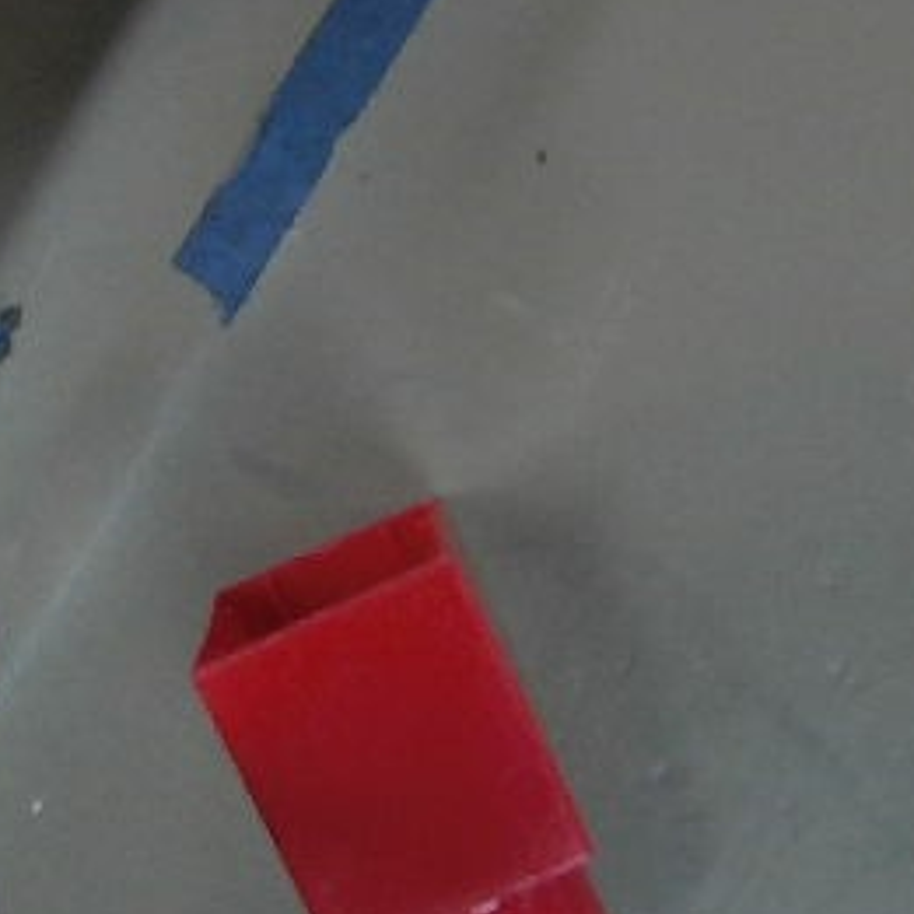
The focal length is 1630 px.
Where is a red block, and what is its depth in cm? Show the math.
Location: (355, 677)
Edge pixels: (284, 859), (545, 740)
Size in pixels = √((545 − 284)² + (859 − 740)²) = 287 px
Physical size ≈ 3.1 cm
Distance from the camera = focal length × physical size ÷ size in pixels = 1630 × 3.1 ÷ 287 = 17.6 cm
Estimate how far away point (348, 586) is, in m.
0.19
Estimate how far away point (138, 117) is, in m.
0.20
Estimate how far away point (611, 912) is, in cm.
20.8
